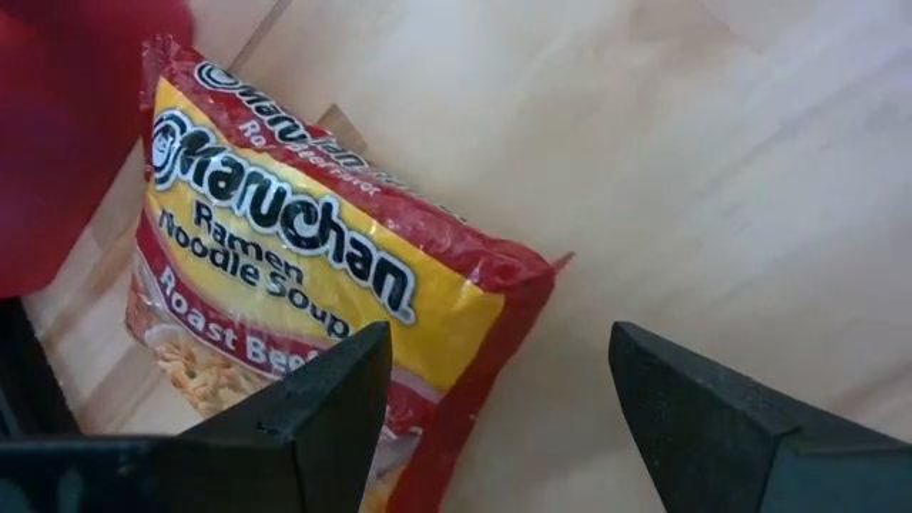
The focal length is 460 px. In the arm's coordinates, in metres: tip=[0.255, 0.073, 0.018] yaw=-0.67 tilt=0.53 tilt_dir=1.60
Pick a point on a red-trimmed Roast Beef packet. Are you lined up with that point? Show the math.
Red-trimmed Roast Beef packet: at (308, 308)
Going straight down, the gripper lands at: (502, 341)
Offset right in the picture: about -0.050 m
Offset up in the picture: about 0.008 m
Picture right, in the arm's axes = (cos(yaw), sin(yaw)) = (cos(-0.67), sin(-0.67)) = (0.784, -0.621)
Picture up, in the arm's axes = (-sin(yaw), cos(yaw)) = (0.621, 0.784)
Move = offset right * picture right + offset up * picture up = -0.050 * (0.784, -0.621) + 0.008 * (0.621, 0.784) = (-0.034, 0.037) m
Goal = tip + move = (0.255, 0.073) + (-0.034, 0.037) = (0.221, 0.110) m
Distance to move = sqrt((-0.034)^2 + 0.037^2) = 0.050 m
Lined up (within 0.02 m)? 0.050 >= 0.02, so no
